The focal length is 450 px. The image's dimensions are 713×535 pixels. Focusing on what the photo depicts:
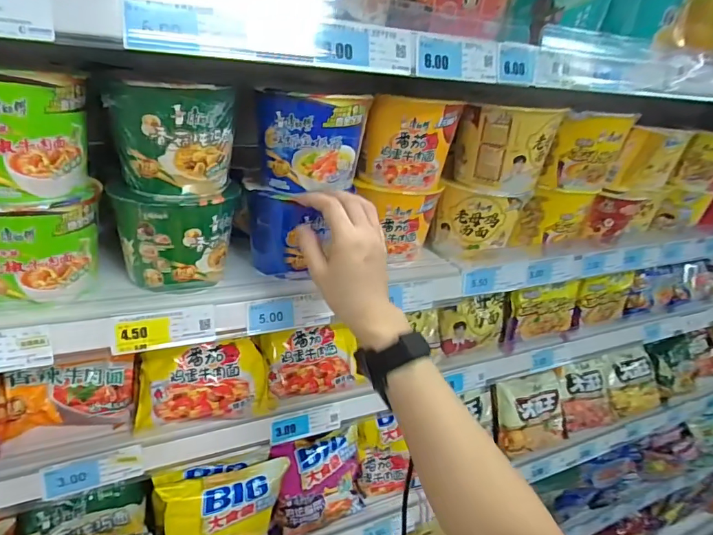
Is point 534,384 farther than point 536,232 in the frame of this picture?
Yes

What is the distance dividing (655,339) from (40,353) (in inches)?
44.97

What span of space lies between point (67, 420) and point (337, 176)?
41.1 cm

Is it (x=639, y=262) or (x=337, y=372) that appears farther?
(x=639, y=262)

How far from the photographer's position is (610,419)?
3.266 feet

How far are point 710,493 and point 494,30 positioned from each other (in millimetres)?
1760

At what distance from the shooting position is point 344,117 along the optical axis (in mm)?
457

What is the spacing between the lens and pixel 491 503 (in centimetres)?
33.8

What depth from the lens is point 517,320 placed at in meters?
0.784

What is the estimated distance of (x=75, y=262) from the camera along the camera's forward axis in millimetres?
410

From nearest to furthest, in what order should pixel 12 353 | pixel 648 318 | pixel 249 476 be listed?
pixel 12 353
pixel 249 476
pixel 648 318

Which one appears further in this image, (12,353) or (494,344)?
(494,344)

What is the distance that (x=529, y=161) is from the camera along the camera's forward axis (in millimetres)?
601

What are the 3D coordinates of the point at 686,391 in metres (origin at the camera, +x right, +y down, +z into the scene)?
(0.754, 0.286, 1.126)

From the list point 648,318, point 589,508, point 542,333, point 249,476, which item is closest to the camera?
point 249,476

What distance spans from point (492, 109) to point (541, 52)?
7.7 centimetres

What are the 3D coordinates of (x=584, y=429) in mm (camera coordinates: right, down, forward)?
(448, 321, 950)

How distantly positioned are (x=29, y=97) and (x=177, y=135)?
115 millimetres

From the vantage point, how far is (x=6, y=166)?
340 mm

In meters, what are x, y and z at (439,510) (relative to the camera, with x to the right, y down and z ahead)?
(0.063, 0.189, 0.361)

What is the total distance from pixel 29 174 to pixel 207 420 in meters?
0.334

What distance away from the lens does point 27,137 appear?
0.341m

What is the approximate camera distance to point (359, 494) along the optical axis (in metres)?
0.730
